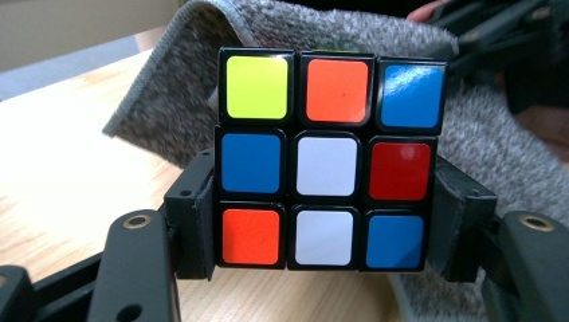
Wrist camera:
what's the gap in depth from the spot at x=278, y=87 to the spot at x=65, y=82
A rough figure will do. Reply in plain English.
My estimate is 322 mm.
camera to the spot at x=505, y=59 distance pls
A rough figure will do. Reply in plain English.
About 118 mm.
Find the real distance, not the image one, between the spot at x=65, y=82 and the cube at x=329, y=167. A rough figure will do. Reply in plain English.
The distance is about 462 mm.
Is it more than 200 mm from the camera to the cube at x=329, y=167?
no
